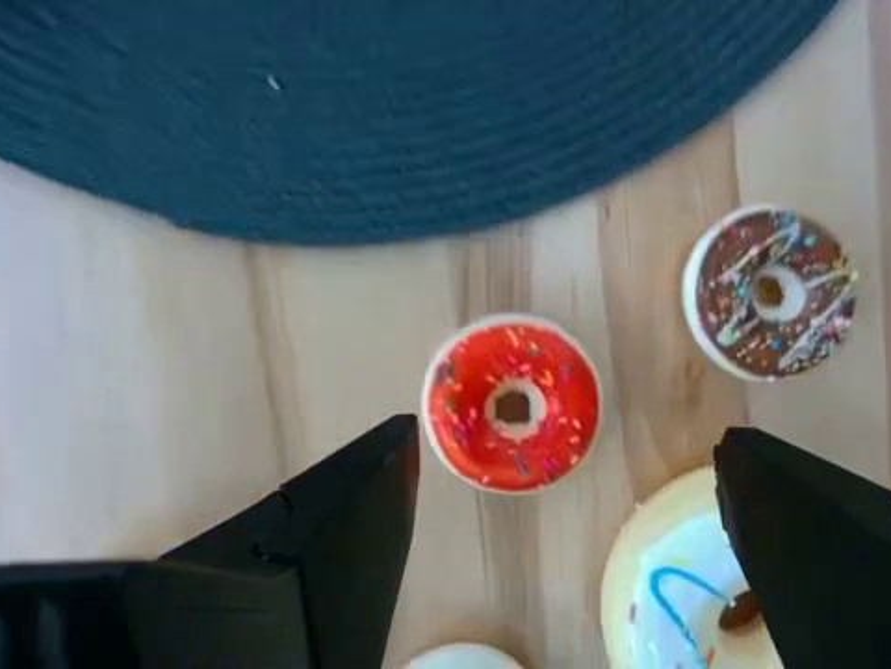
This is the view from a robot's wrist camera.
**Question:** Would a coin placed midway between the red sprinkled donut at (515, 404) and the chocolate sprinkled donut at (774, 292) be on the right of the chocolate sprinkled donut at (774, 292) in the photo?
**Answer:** No

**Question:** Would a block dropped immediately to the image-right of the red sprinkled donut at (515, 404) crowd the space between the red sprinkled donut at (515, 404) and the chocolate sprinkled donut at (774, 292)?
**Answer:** Yes

